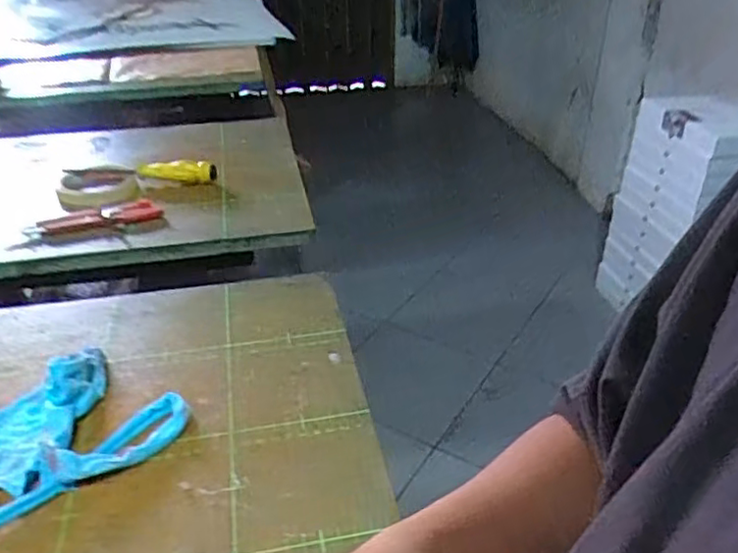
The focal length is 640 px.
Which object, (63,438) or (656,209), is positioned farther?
(656,209)

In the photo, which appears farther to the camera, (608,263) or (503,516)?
(608,263)

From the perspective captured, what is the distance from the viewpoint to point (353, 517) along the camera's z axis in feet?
1.28

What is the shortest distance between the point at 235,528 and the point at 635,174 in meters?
1.66

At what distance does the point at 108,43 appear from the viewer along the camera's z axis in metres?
1.57

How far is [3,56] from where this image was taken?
1.53m

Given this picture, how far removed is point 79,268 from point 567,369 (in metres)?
1.67

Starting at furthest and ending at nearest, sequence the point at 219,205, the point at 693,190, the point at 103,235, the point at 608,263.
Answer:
the point at 608,263 → the point at 693,190 → the point at 219,205 → the point at 103,235

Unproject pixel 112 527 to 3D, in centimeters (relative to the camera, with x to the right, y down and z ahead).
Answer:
(-15.4, 15.1, 38.8)

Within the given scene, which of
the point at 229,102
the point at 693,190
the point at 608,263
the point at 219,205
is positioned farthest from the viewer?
the point at 608,263

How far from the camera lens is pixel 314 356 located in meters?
0.53

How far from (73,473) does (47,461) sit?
18 millimetres

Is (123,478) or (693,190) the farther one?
(693,190)

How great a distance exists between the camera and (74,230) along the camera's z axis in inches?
27.96

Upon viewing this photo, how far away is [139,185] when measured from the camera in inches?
31.93

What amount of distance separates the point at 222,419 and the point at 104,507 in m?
0.10

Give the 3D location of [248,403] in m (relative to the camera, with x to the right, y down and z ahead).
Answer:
(-0.089, 0.095, 0.480)

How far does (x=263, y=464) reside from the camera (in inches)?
16.97

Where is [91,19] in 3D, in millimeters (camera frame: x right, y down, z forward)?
(-862, -801, 2003)

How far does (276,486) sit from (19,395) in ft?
0.74

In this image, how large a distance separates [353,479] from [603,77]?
2387mm

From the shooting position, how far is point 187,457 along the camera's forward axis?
1.429ft

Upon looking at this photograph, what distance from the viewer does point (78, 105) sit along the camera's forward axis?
132.0 cm
